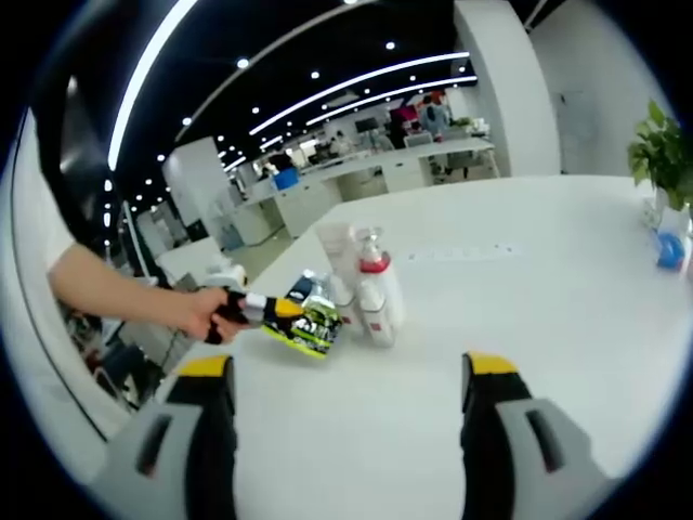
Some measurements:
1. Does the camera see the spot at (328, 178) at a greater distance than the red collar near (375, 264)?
Yes.
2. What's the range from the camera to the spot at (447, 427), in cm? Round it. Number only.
18
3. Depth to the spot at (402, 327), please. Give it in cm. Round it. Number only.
34
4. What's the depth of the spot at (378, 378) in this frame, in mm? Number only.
272
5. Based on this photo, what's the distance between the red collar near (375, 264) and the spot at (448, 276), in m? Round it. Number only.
0.20
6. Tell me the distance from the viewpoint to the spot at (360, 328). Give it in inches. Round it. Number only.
13
